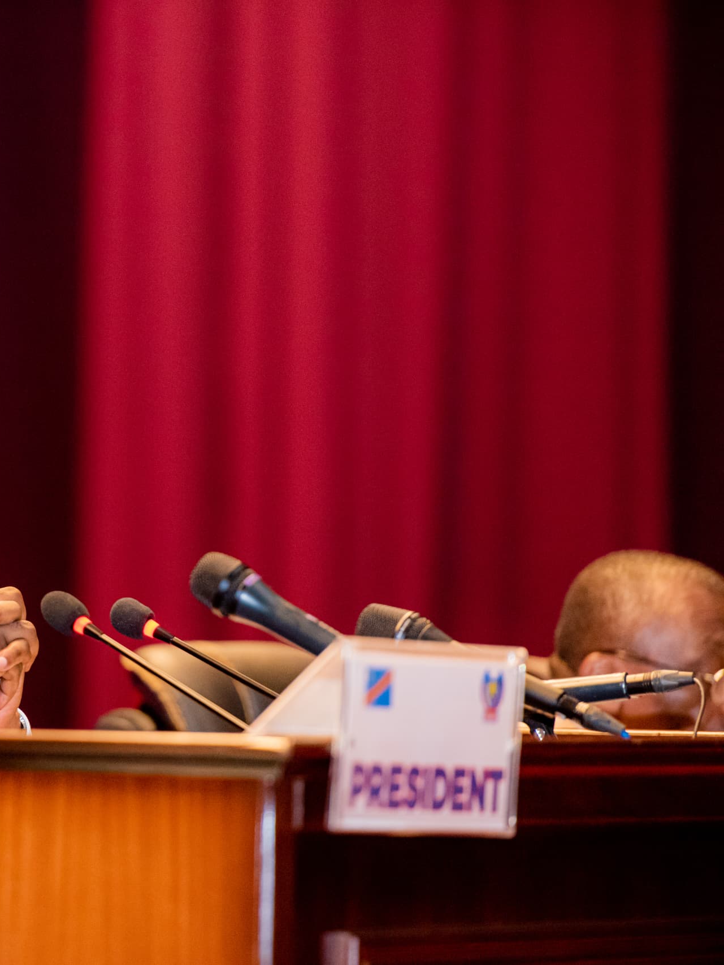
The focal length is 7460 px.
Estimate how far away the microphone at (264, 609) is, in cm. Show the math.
Opposite edges: (197, 563), (320, 653)
Physical size across the line of sight ≈ 9.8 cm
Size in pixels = √((320 - 197)² + (653 - 563)²) = 152 px
Distance from the camera = focal length · physical size / size in pixels = 7460 · 9.8 / 152 = 481.0 cm
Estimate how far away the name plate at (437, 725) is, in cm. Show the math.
Opposite edges: (422, 641), (422, 833)
Physical size across the line of sight ≈ 12.1 cm
Size in pixels = 833 - 641 = 192 px
Distance from the camera = focal length · physical size / size in pixels = 7460 · 12.1 / 192 = 470.1 cm
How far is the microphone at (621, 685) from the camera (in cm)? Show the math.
Opposite edges: (554, 686), (694, 673)
Physical size across the line of sight ≈ 9.3 cm
Size in pixels = √((694 - 554)² + (686 - 673)²) = 141 px
Distance from the camera = focal length · physical size / size in pixels = 7460 · 9.3 / 141 = 492.0 cm
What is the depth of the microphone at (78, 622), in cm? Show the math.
Opposite edges: (52, 591), (240, 729)
Physical size across the line of sight ≈ 15.9 cm
Size in pixels = √((240 - 52)² + (729 - 591)²) = 233 px
Distance from the camera = focal length · physical size / size in pixels = 7460 · 15.9 / 233 = 509.1 cm
